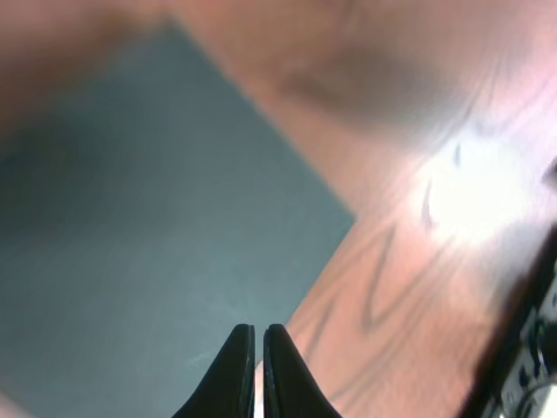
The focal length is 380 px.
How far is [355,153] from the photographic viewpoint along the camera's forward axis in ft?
1.272

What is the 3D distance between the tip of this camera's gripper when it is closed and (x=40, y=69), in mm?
261

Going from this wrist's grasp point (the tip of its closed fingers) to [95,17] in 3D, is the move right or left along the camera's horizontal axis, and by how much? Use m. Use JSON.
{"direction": "left", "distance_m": 0.132}

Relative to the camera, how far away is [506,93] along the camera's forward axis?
0.545m

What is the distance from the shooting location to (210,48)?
32.2cm

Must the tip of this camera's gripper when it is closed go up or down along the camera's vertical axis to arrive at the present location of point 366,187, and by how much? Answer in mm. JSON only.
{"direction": "up", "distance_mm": 56}

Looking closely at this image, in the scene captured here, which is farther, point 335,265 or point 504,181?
point 504,181

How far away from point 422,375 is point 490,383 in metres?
0.101

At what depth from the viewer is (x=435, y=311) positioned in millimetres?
414

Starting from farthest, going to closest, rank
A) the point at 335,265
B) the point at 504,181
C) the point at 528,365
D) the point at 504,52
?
1. the point at 504,52
2. the point at 504,181
3. the point at 528,365
4. the point at 335,265

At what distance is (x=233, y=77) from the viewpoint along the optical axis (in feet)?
1.076

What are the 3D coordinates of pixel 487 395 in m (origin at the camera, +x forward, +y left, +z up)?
(0.422, -0.228, -0.204)

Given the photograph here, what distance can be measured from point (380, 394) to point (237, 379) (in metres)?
0.346

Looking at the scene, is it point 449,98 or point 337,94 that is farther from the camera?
point 449,98

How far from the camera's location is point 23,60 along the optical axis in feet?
0.813

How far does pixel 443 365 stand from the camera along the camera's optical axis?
409 mm

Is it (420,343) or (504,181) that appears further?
(504,181)

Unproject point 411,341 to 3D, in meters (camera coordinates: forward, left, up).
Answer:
(0.391, -0.135, -0.135)

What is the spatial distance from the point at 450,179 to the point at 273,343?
1.419 feet

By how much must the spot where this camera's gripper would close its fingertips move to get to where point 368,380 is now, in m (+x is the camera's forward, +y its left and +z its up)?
(0.262, -0.090, -0.127)

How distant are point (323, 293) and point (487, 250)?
0.253 m

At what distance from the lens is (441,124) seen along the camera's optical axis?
462 mm

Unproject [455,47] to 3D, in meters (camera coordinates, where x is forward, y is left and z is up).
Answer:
(0.499, -0.228, 0.210)

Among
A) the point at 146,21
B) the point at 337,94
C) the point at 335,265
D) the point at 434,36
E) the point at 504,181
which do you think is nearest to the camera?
the point at 146,21

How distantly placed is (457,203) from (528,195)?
15.4 centimetres

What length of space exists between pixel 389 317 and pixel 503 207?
0.801ft

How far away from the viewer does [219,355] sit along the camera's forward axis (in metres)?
0.074
